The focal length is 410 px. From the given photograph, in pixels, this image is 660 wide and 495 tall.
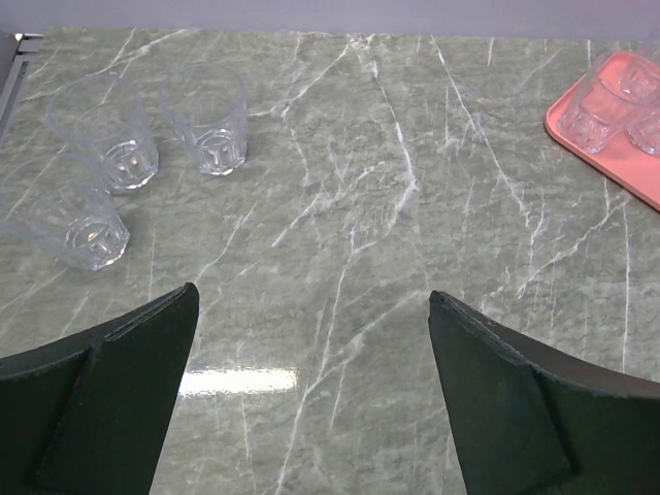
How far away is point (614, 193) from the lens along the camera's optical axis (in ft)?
1.570

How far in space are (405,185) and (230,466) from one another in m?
0.334

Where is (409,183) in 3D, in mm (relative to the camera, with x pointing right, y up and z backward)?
(94, 78, -467)

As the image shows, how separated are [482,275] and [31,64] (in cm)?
61.3

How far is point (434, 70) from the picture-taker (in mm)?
549

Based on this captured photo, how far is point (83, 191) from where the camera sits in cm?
42.7

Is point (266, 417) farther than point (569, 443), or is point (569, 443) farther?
point (266, 417)

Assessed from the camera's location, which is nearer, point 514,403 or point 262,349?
point 514,403

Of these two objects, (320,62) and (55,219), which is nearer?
(55,219)

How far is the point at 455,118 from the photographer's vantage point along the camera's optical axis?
0.514 m

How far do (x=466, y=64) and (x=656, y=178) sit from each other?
27.9cm

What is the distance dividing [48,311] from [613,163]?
2.132ft

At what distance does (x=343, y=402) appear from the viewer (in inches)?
14.18

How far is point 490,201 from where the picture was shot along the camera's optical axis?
1.517ft

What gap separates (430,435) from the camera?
0.352 m

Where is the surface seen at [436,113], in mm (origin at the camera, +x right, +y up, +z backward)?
(139, 174, -515)

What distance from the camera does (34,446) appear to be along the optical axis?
0.068 meters

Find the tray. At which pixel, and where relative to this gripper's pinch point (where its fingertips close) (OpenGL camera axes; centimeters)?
[619, 159], offset (36.8, 13.1, -34.8)
